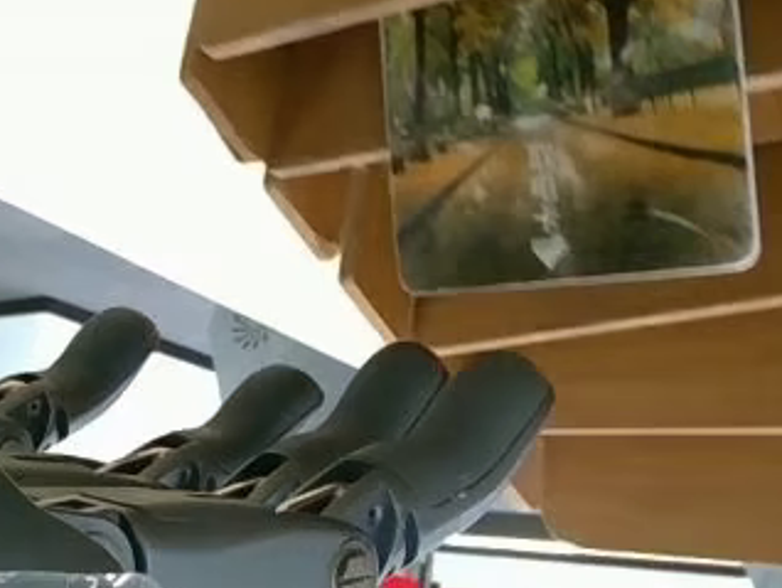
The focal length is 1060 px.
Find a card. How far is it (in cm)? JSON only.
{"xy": [566, 114], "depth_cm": 14.0}
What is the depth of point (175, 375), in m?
4.180
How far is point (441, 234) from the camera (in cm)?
15.1
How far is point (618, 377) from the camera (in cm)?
19.6
